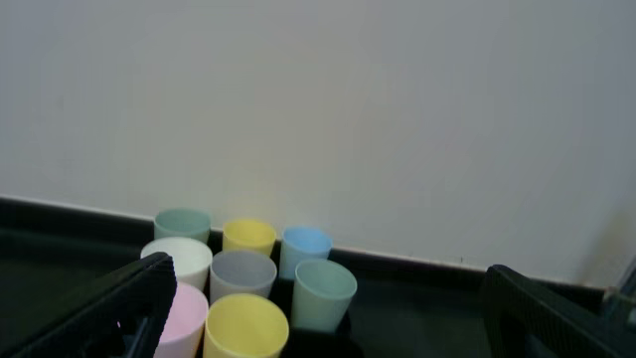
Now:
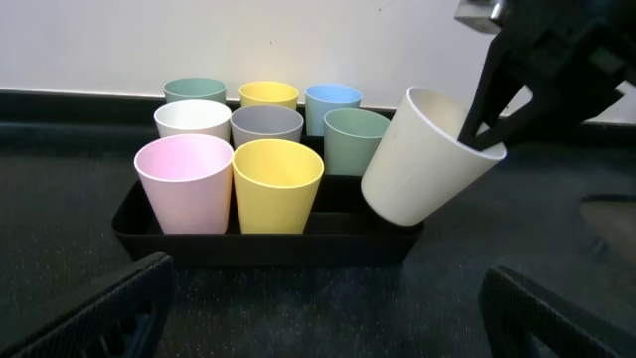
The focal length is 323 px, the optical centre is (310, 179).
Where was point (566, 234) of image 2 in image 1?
out of view
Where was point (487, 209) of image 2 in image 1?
out of view
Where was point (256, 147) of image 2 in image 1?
[229, 306]
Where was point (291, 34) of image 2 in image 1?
[277, 183]
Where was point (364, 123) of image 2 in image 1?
[331, 280]
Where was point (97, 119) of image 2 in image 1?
[82, 233]
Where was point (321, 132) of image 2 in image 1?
[292, 277]
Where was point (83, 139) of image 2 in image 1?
[63, 254]
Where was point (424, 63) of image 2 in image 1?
[389, 219]
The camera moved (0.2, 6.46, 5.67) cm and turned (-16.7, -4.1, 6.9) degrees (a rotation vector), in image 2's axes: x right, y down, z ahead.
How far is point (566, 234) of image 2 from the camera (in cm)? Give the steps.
In image 1: out of view, so can't triangulate
Estimated depth ≈ 36.8 cm
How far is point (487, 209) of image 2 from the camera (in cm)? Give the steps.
In image 1: out of view, so can't triangulate
Estimated depth ≈ 39.5 cm
